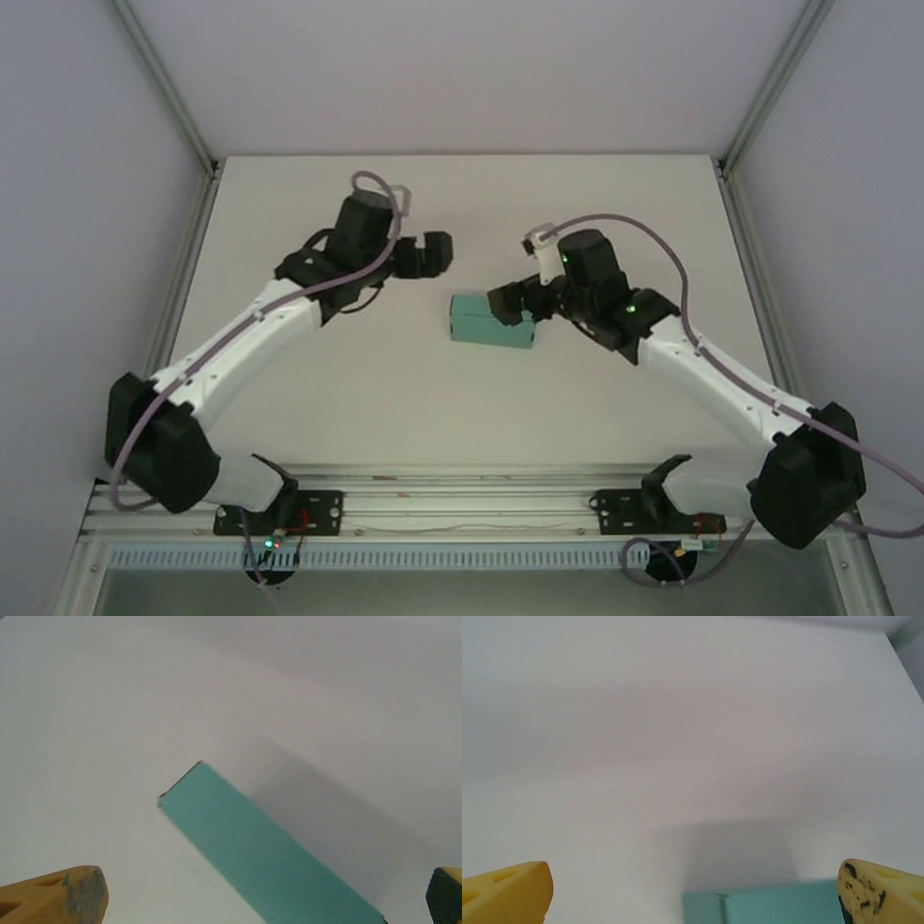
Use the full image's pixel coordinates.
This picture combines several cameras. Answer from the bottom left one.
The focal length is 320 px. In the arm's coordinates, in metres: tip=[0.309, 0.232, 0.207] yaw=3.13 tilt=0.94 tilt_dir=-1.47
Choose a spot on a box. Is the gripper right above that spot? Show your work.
Box: pixel (272, 871)
Going straight down, the gripper lands at: (293, 905)
Error right in the image ≈ -0.011 m
Error up in the image ≈ 0.017 m
Image right, in the arm's axes = (cos(yaw), sin(yaw)) = (cos(3.13), sin(3.13)) = (-1.000, 0.012)
Image up, in the arm's axes = (-sin(yaw), cos(yaw)) = (-0.012, -1.000)
Move = error right * image right + error up * image up = -0.011 * (-1.000, 0.012) + 0.017 * (-0.012, -1.000) = (0.011, -0.017) m
New position = tip + move = (0.309, 0.232) + (0.011, -0.017) = (0.320, 0.215) m
Distance to move = sqrt(0.011^2 + (-0.017)^2) = 0.02025 m
Lined up (within 0.02 m)? 0.02025 >= 0.02, so no
